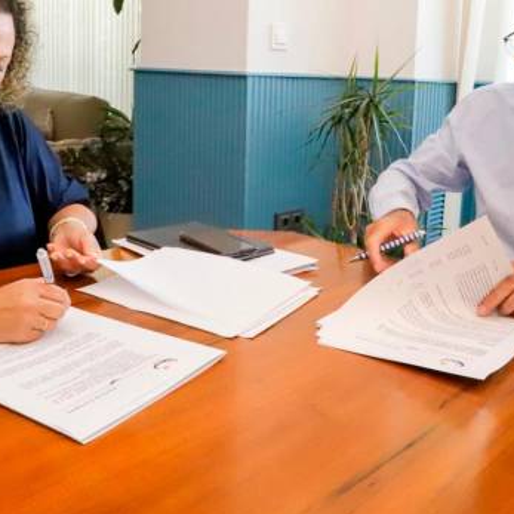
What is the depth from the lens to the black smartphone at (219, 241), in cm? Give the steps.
Edge pixels: (180, 233), (259, 251)
Real span parallel to the image plane ≈ 15.0 cm
Span in the image = √((259 − 180)² + (251 − 233)²) = 81 px
Focal length ≈ 680 px
Depth = focal length × real span ÷ span in the image = 680 × 15.0 ÷ 81 = 125.9 cm
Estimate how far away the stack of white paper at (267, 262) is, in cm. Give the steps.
Edge pixels: (117, 240), (318, 266)
Real span parallel to the image plane ≈ 36.1 cm
Span in the image = √((318 − 117)² + (266 − 240)²) = 203 px
Depth = focal length × real span ÷ span in the image = 680 × 36.1 ÷ 203 = 120.9 cm
